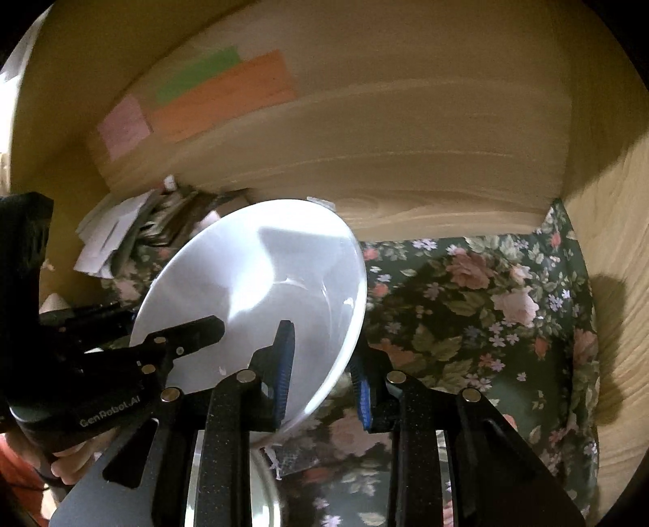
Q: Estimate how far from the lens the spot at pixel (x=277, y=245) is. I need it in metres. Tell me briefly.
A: The spot at pixel (x=277, y=245) has a depth from the camera of 0.160 m.
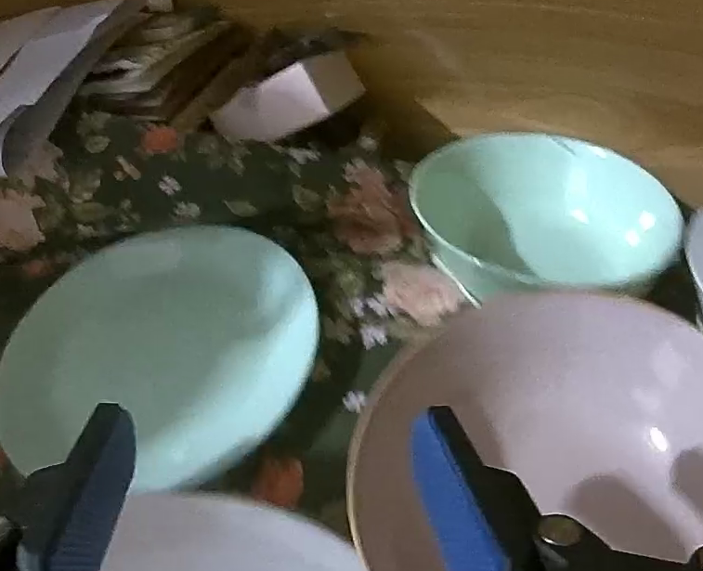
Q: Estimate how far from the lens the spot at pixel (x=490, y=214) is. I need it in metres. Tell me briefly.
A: The spot at pixel (x=490, y=214) has a depth from the camera of 0.343 m.
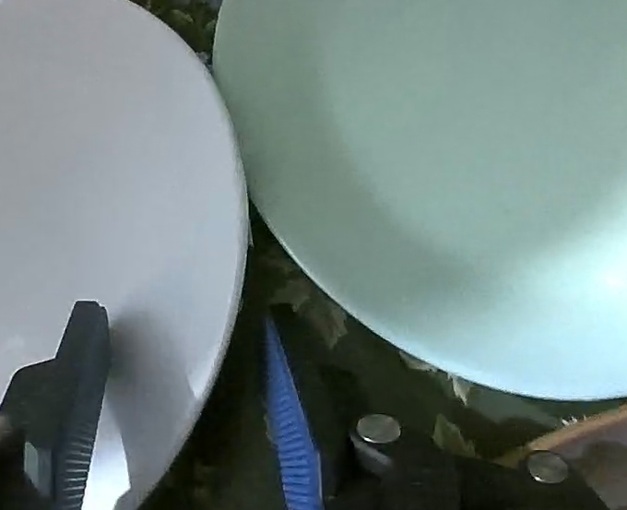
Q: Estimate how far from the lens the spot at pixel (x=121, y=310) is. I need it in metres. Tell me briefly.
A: The spot at pixel (x=121, y=310) has a depth from the camera of 0.122 m.
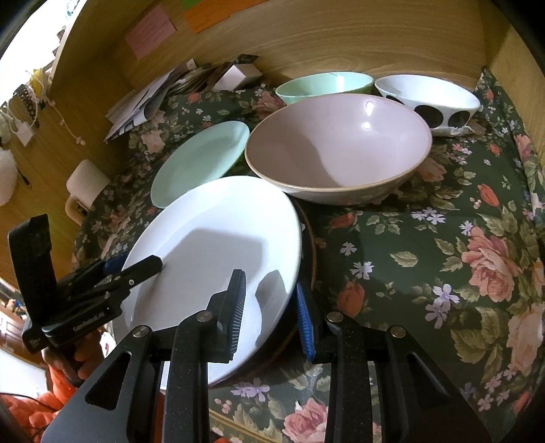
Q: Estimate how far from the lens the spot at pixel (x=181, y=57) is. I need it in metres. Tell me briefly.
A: The spot at pixel (x=181, y=57) has a depth from the camera of 0.320 m.
